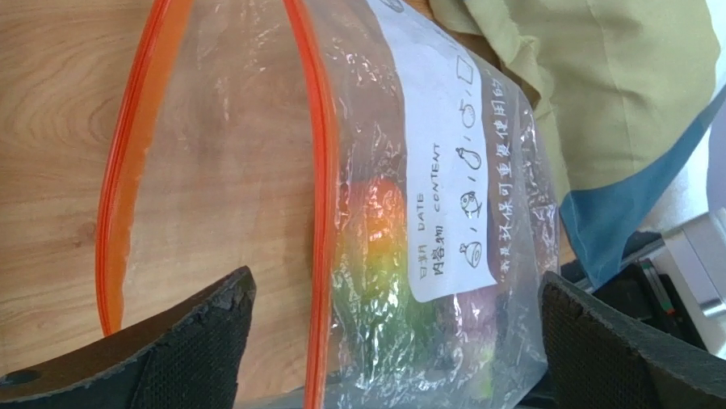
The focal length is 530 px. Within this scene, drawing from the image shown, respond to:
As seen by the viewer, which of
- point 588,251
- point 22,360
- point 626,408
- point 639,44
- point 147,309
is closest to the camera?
point 626,408

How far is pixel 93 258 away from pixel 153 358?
6.87 inches

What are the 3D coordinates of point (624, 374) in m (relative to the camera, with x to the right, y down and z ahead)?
(0.046, 0.030, 0.089)

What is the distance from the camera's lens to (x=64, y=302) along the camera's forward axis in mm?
236

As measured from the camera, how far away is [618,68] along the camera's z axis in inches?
13.40

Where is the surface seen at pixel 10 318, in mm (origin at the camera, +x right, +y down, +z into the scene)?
(-145, 47, 224)

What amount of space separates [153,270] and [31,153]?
0.072m

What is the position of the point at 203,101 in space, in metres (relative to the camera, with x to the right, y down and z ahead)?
(-0.079, -0.052, 0.269)

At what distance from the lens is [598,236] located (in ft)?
1.384

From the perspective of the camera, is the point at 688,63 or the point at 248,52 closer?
the point at 248,52

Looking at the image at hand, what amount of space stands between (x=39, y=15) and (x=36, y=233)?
0.294 ft

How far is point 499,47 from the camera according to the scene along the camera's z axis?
1.136ft

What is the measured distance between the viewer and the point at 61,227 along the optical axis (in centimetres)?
23.4

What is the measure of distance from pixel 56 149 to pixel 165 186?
0.158 feet

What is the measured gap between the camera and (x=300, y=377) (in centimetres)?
32.0

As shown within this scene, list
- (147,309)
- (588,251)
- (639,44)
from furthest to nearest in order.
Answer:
(588,251) > (639,44) > (147,309)

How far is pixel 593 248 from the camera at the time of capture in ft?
1.392

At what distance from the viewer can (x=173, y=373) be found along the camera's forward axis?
0.321 feet

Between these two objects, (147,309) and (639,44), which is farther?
(639,44)

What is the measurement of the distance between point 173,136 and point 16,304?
98mm

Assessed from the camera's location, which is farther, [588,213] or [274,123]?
[588,213]

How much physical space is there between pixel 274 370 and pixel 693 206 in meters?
0.496

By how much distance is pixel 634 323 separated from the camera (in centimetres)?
10.2
